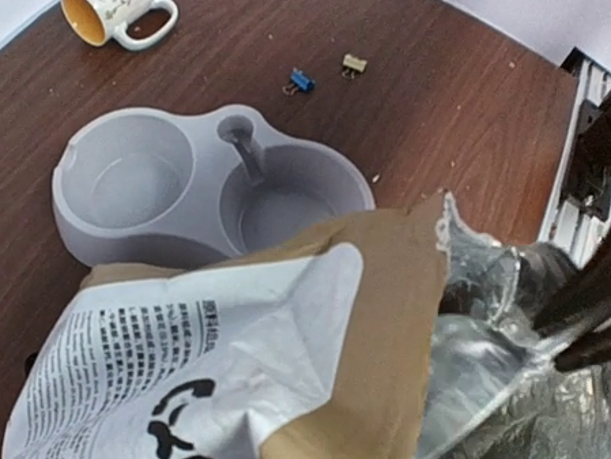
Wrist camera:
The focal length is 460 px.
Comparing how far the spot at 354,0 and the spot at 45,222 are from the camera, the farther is the spot at 354,0.
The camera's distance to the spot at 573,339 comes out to 13 centimeters.
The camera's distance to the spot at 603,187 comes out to 49 centimeters.
